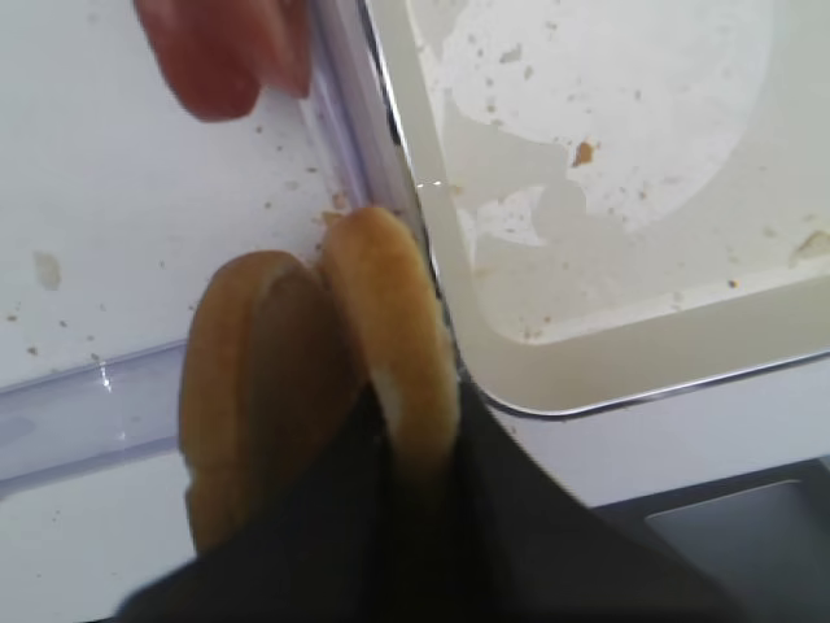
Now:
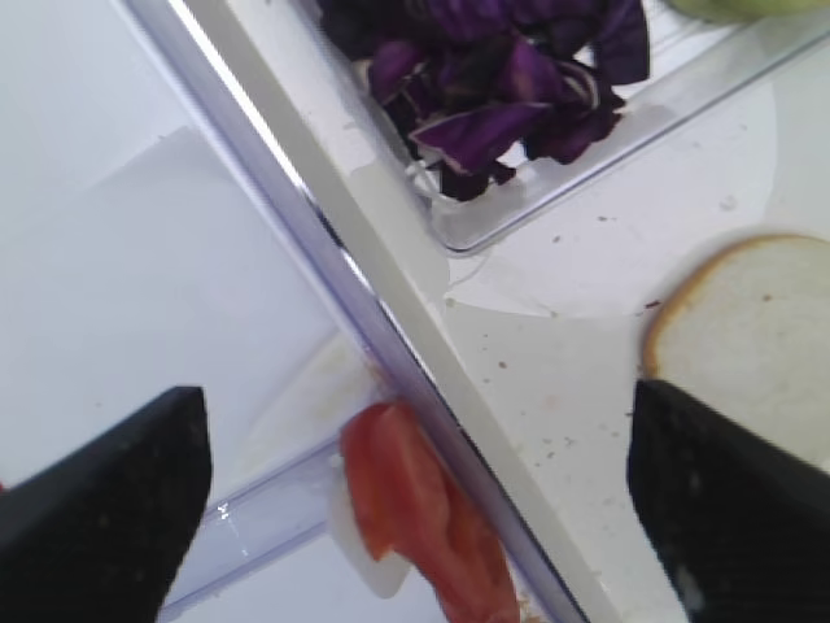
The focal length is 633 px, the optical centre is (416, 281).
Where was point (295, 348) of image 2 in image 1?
out of view
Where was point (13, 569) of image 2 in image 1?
on the gripper
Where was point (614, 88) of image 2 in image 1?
out of view
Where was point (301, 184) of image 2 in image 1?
out of view
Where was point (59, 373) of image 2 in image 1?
out of view
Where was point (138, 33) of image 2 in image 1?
out of view
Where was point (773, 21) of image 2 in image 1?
out of view
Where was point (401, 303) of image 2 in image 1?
out of view
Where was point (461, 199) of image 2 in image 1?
out of view
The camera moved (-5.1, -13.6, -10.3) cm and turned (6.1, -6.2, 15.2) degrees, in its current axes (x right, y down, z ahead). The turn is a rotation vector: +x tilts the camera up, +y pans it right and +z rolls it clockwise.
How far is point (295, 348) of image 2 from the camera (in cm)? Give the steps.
Match in image 1: out of view, so can't triangulate
Depth ≈ 24.7 cm
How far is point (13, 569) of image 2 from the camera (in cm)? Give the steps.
Match in image 1: it moves with the camera, so can't triangulate
Depth ≈ 6.4 cm
